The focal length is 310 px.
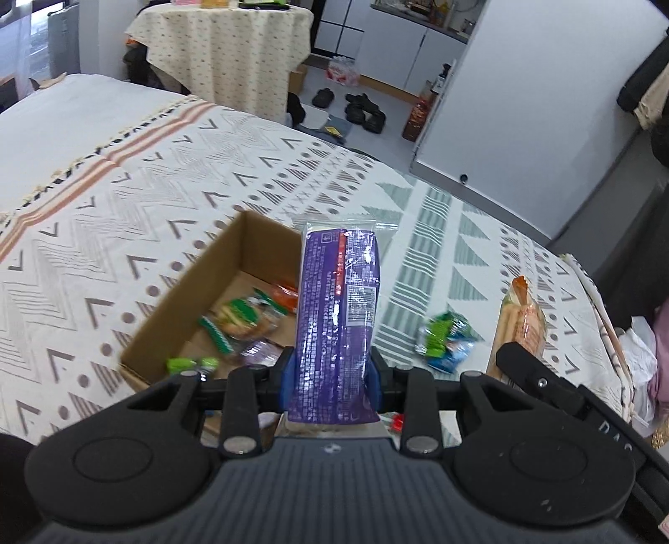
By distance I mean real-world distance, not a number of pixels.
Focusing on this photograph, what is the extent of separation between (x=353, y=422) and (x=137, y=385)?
155 mm

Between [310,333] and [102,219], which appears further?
[102,219]

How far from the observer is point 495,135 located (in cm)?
120.0

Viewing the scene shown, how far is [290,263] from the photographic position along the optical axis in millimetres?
323

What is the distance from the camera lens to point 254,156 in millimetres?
544

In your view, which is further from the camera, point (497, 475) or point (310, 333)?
point (310, 333)

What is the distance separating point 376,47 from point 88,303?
2.65 metres

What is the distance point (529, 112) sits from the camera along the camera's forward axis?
3.414 ft

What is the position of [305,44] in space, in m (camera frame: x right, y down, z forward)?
(-0.081, -0.737, 0.774)

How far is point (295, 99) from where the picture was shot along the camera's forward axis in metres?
1.45

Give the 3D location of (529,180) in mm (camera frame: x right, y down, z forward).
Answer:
(989, -486, 1268)

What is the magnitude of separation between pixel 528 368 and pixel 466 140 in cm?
146.5

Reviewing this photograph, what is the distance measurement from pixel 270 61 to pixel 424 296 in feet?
2.53

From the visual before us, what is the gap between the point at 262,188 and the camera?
1.605ft

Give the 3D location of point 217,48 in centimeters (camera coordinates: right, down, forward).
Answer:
(-30.2, -60.8, 61.5)

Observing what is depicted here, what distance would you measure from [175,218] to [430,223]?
41.8 cm

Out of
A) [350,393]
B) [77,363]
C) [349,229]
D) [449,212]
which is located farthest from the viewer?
[449,212]

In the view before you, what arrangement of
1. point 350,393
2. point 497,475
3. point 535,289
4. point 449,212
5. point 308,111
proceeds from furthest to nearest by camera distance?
1. point 308,111
2. point 449,212
3. point 535,289
4. point 350,393
5. point 497,475

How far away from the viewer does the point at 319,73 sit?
7.107ft

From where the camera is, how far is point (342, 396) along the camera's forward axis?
122 mm

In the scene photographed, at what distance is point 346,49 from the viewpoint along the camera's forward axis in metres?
2.44

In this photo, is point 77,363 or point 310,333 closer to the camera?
point 310,333

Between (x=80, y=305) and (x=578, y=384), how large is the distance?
0.72 m
